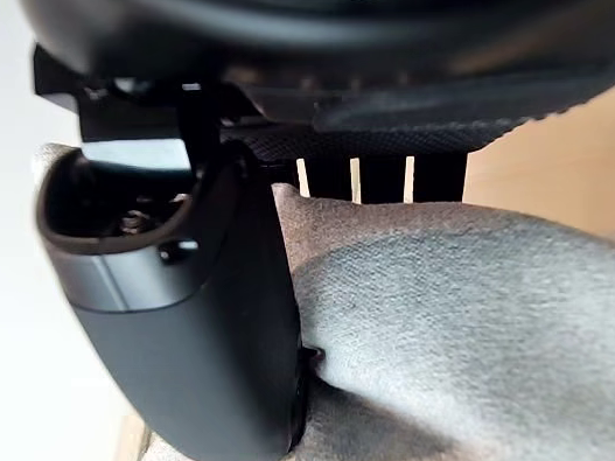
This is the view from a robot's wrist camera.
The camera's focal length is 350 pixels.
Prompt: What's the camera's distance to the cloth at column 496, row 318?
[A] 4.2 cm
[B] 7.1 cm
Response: B

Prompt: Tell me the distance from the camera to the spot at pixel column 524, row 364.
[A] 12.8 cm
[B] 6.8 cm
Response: B

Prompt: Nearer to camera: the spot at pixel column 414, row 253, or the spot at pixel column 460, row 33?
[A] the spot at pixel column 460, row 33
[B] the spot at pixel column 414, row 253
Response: A

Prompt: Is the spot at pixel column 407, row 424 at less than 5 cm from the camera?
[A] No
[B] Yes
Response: A

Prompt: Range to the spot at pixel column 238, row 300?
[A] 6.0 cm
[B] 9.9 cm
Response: A

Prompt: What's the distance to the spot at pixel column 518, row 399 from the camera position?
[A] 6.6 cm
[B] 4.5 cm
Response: A

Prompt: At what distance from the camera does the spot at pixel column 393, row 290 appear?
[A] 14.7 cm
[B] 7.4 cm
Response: B

